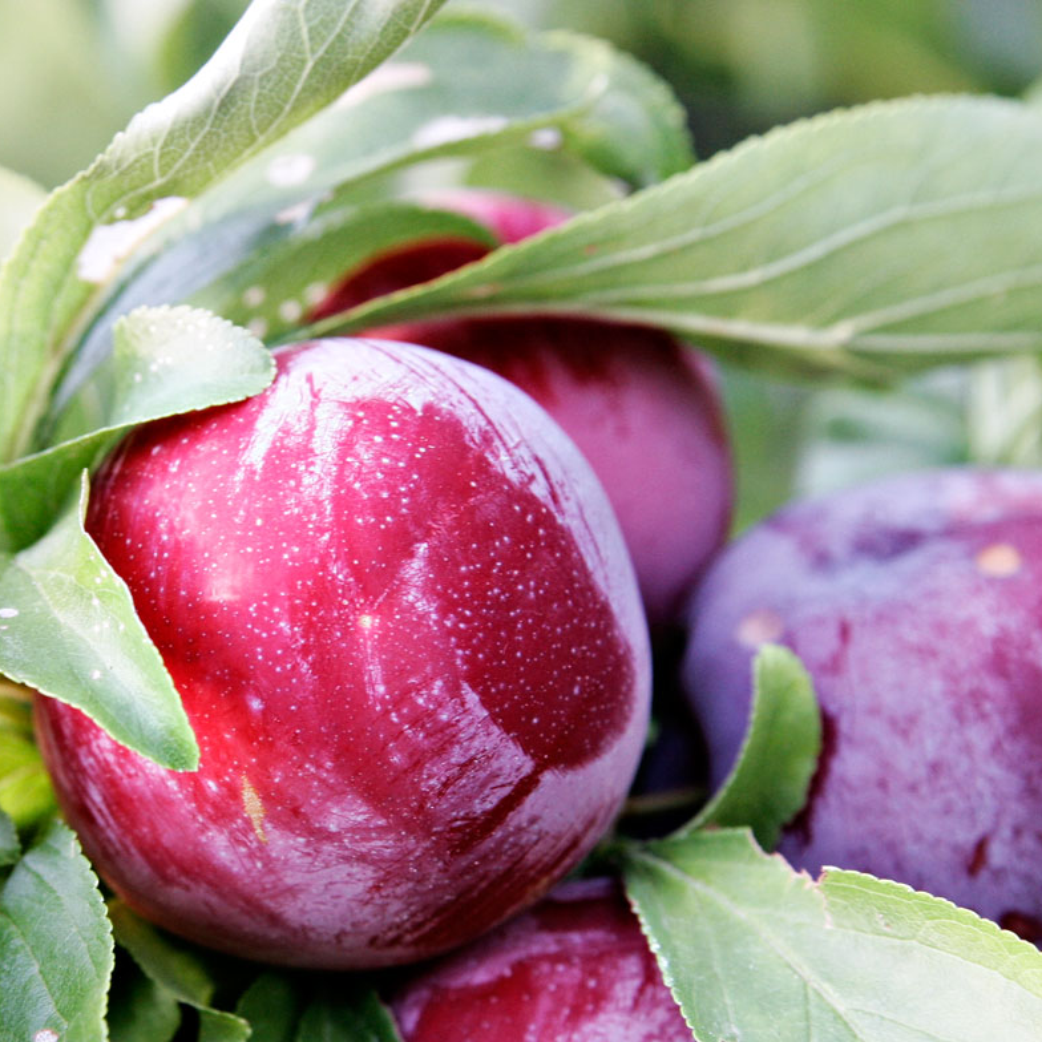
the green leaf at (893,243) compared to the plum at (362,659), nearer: The plum
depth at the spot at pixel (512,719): 16.0 centimetres
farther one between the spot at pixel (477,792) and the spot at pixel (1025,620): The spot at pixel (1025,620)
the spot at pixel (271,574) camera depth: 15.7 centimetres
